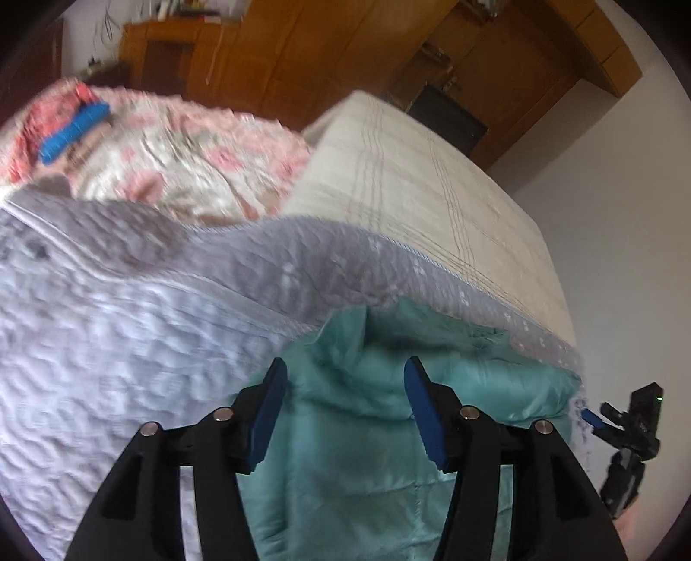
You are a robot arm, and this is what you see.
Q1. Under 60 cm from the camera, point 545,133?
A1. nope

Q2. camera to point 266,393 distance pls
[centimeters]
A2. 9.0 cm

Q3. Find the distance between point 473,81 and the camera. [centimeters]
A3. 143.1 cm

